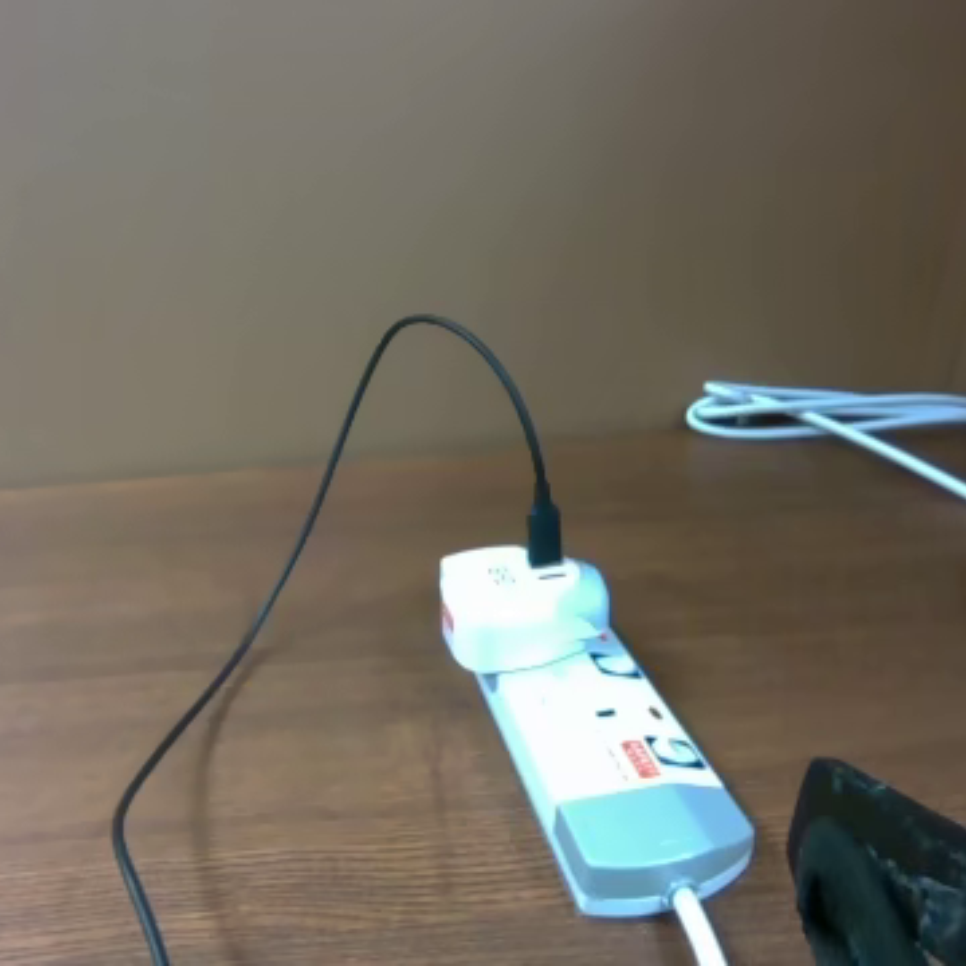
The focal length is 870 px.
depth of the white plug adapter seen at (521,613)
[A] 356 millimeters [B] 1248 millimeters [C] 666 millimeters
[A] 356 millimeters
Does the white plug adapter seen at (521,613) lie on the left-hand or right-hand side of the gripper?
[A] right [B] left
[A] right
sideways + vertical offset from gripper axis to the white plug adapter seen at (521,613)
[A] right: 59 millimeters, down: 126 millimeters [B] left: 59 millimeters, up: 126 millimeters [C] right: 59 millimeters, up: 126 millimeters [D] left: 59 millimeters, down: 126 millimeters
[A] right: 59 millimeters, down: 126 millimeters
